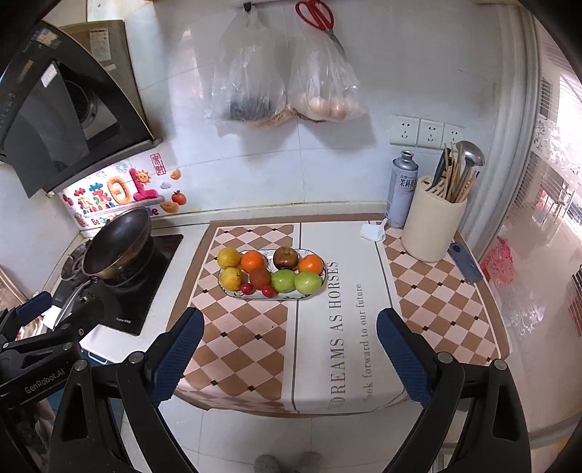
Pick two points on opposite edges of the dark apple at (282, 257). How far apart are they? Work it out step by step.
True span ≈ 6.3 cm
Endpoints: (273, 257), (298, 259)
Apparent span = sqrt((298 - 273)^2 + (259 - 257)^2) = 25 px
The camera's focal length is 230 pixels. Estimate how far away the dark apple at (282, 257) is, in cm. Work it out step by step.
Distance from the camera = focal length * true span / apparent span = 230 * 6.3 / 25 = 58.0 cm
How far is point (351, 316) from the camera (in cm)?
48.1
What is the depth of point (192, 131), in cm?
55.5
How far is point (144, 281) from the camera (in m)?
0.610
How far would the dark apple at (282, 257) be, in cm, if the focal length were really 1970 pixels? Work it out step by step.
Distance from the camera = focal length * true span / apparent span = 1970 * 6.3 / 25 = 496.4 cm
